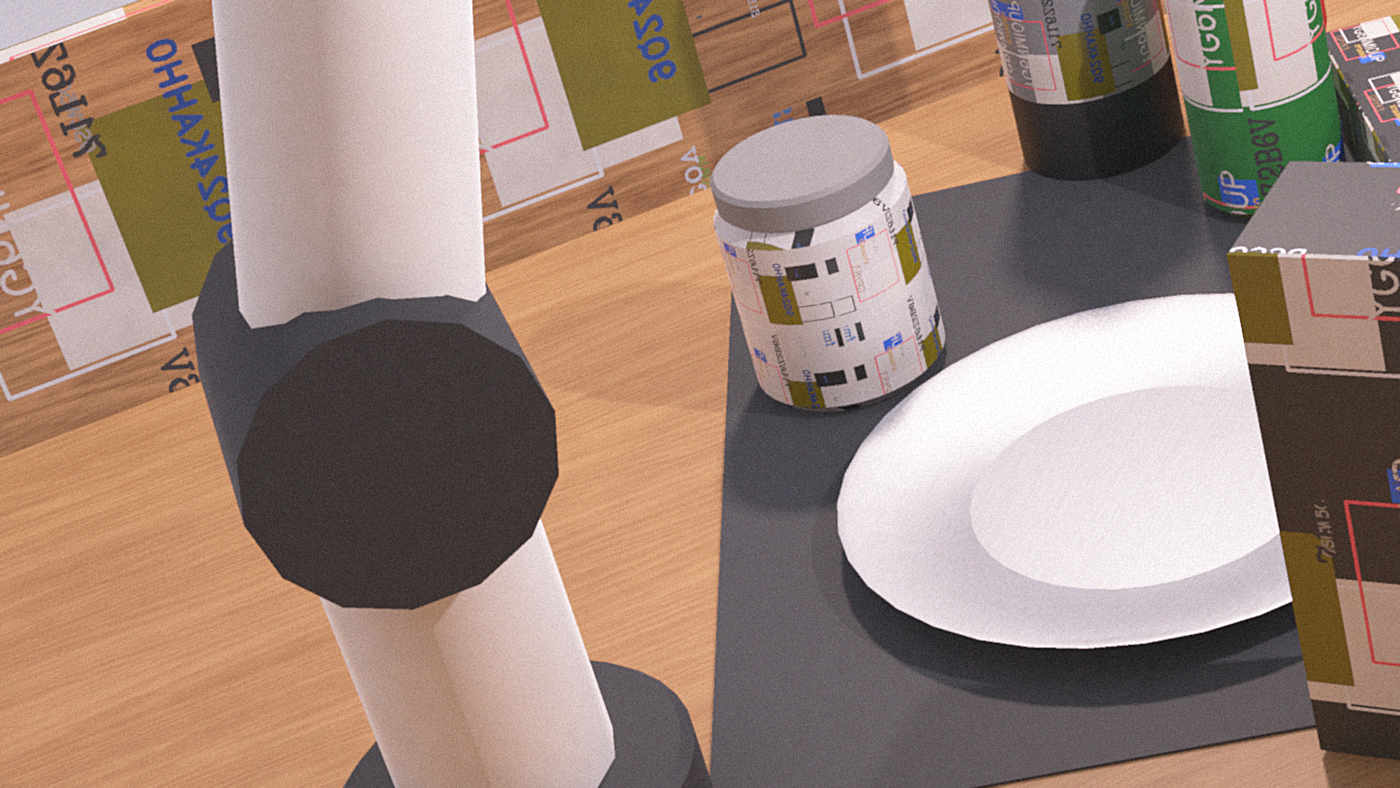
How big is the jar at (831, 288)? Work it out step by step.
Actual size ≈ 12.3 cm
Edge pixels: (789, 121), (861, 406)
Size in the image = √((861 − 789)² + (406 − 121)²) = 294 px
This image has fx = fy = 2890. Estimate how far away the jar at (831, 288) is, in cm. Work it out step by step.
Distance from the camera = focal length × actual size ÷ size in the image = 2890 × 12.3 ÷ 294 = 120.9 cm
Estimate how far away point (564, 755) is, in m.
0.95
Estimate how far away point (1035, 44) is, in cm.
129.0
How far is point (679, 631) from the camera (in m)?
1.10
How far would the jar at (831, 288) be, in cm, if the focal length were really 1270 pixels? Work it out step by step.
Distance from the camera = focal length × actual size ÷ size in the image = 1270 × 12.3 ÷ 294 = 53.1 cm
